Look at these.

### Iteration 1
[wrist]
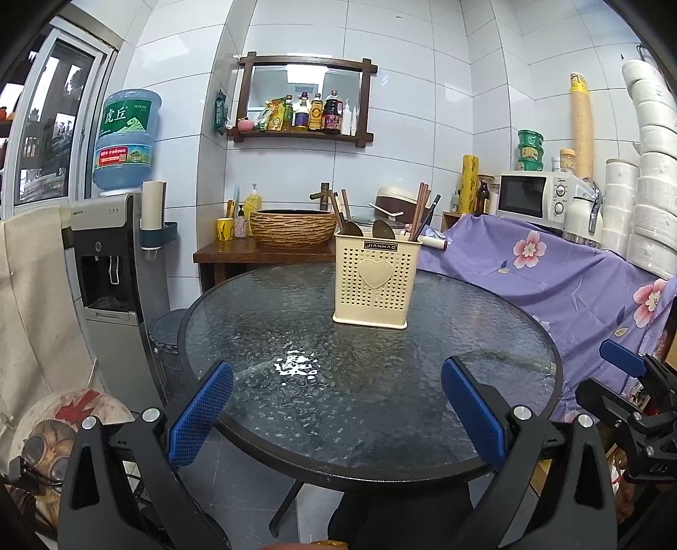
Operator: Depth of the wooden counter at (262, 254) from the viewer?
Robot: Roughly 94.8 cm from the viewpoint.
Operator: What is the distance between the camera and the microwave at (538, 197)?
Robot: Its depth is about 82.4 cm.
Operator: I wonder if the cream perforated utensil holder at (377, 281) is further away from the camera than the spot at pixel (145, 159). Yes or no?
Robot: No.

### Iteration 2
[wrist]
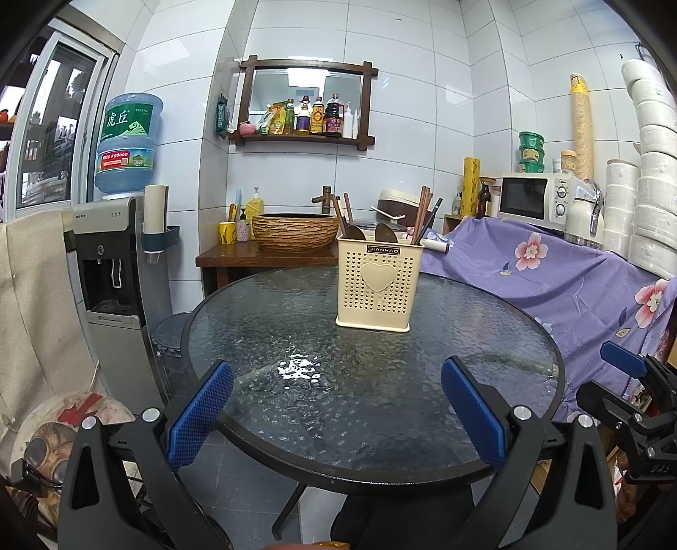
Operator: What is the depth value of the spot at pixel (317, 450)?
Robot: It's 21.0 cm away.
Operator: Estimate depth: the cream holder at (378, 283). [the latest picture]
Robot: Looks like 42.6 cm.
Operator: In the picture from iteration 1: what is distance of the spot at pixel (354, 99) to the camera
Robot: The spot at pixel (354, 99) sits about 118.7 cm away.
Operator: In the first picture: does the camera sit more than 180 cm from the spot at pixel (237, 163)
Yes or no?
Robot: No.
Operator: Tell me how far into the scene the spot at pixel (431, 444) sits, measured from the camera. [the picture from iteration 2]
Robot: Somewhere near 21.6 cm.
